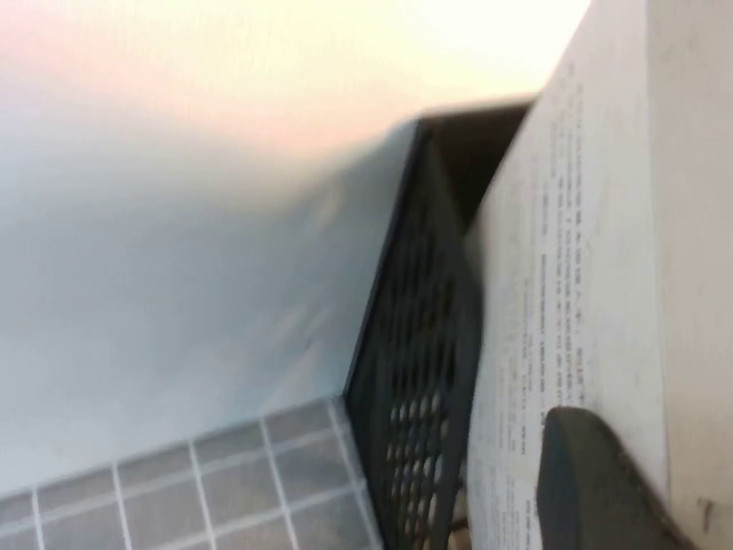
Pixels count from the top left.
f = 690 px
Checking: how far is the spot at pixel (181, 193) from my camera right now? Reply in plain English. 11.0 in.
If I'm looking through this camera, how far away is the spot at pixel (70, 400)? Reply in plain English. Around 15.3 in.
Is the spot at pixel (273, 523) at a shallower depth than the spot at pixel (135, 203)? No
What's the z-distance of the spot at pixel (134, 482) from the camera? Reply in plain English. It's about 19.1 in away.
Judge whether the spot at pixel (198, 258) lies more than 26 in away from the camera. No
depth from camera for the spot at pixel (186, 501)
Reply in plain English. It's 19.0 in away.
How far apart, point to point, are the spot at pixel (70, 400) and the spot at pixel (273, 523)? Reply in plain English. Just about 6.8 in.
